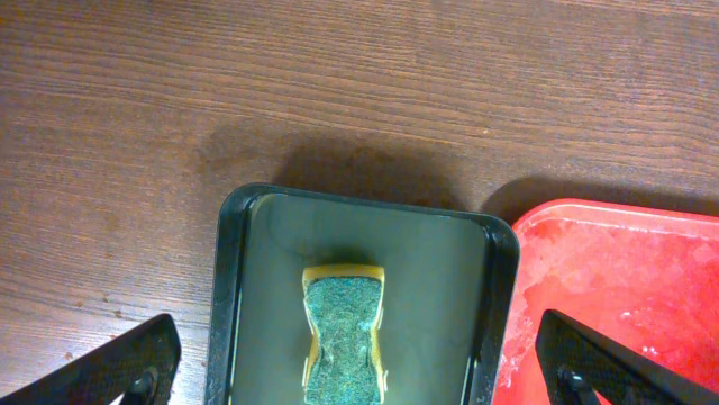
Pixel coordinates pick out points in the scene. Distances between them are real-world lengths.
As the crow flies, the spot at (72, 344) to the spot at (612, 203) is four hundred twenty-three millimetres.
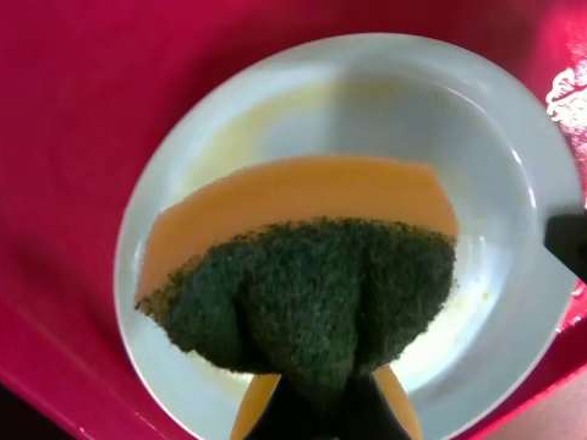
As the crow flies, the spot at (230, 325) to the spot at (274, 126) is ninety-one millimetres.
